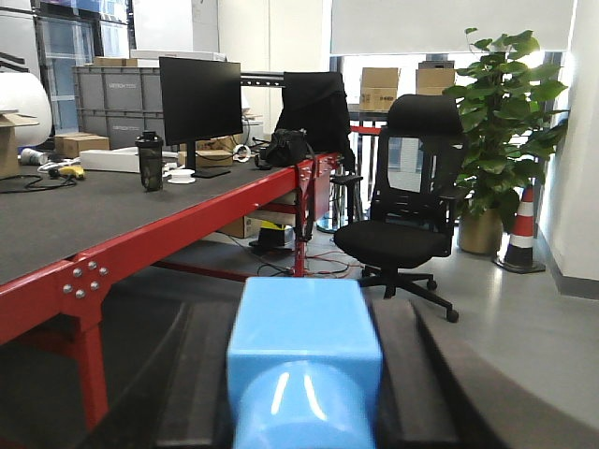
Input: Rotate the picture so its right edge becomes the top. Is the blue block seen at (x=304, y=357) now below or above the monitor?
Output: above
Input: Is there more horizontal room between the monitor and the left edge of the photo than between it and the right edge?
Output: no
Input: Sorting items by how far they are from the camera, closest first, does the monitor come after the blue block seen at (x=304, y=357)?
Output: yes
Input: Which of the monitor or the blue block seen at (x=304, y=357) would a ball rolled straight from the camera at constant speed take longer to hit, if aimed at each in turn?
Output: the monitor
